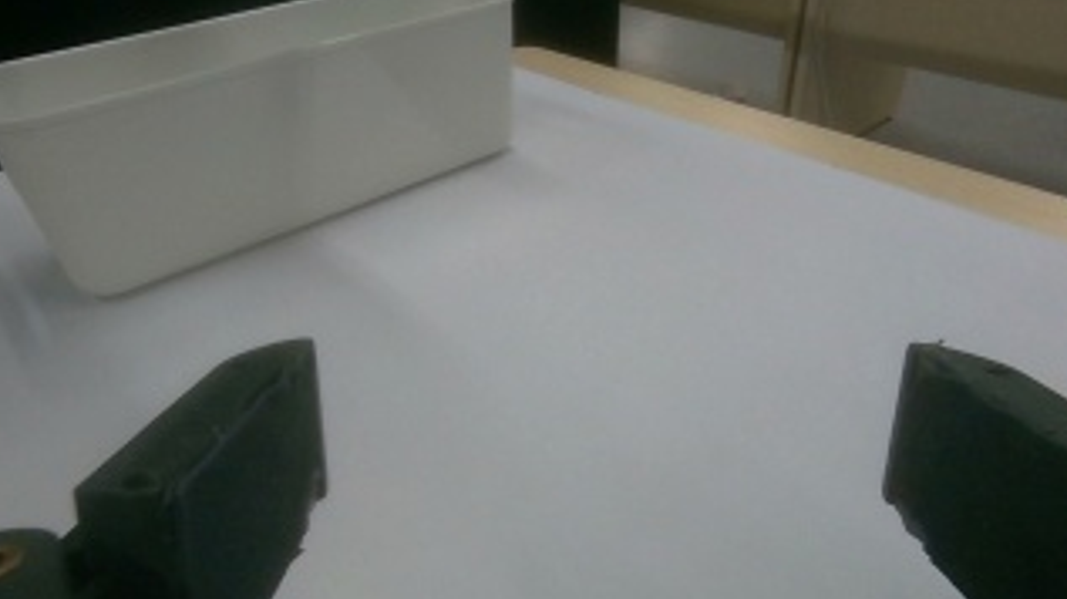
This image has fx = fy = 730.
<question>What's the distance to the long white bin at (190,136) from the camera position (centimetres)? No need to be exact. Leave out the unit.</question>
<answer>34</answer>
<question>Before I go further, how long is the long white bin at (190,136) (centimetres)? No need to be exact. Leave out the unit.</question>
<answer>26</answer>
